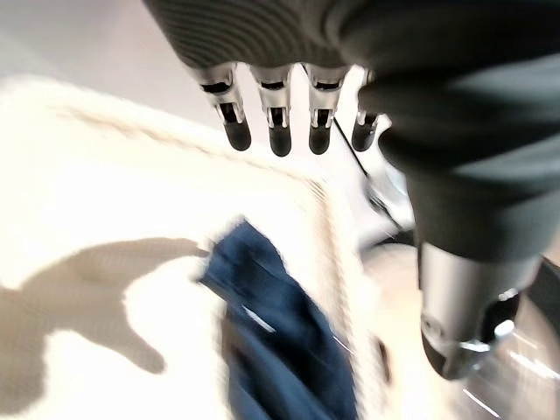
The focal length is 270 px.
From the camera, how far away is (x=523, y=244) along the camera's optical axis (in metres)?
0.08

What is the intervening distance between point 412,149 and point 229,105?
0.11m

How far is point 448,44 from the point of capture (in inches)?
1.94

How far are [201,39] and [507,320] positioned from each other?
0.463 feet

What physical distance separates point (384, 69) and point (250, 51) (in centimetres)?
4.7

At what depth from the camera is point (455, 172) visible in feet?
0.20

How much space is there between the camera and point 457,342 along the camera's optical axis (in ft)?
0.37

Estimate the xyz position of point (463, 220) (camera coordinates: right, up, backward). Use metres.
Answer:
(0.045, 0.001, -0.070)

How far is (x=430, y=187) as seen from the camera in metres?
0.07

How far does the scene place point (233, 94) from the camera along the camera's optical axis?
142 millimetres

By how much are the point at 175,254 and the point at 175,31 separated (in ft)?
0.78

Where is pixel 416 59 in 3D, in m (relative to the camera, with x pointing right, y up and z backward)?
(0.026, 0.033, -0.054)

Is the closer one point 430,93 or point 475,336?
point 430,93

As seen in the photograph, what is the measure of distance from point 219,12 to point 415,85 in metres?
0.06

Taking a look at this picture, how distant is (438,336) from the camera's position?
0.12 metres

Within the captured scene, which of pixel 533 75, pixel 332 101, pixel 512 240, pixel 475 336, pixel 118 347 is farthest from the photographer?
pixel 118 347

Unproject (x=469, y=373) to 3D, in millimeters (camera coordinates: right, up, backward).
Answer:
(84, -67, -125)

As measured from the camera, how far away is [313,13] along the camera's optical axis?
2.60 inches

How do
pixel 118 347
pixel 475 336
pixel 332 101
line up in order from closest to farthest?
1. pixel 475 336
2. pixel 332 101
3. pixel 118 347

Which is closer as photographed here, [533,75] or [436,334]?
[533,75]

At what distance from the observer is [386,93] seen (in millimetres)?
62

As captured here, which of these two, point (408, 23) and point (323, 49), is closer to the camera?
point (408, 23)
